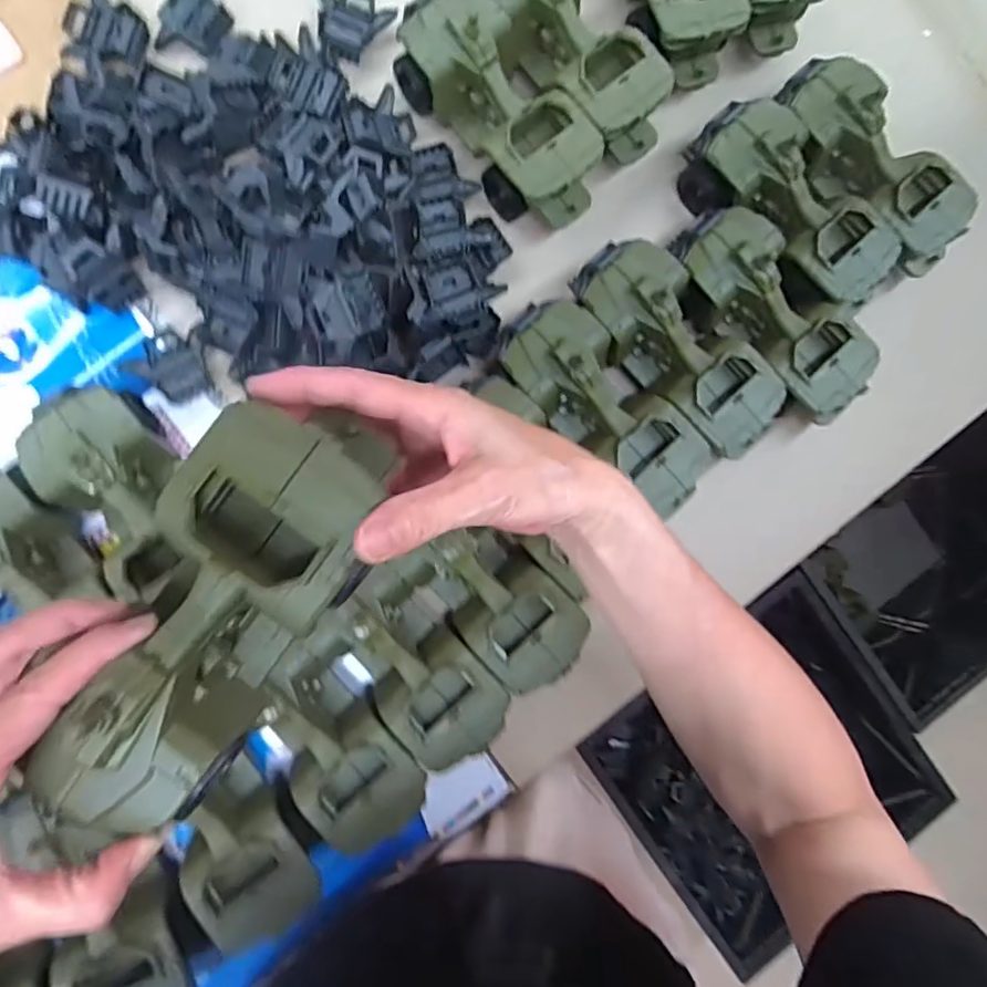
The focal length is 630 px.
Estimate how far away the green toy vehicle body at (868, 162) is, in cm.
52.6
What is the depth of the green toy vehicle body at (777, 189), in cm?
52.2
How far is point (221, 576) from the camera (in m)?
0.231
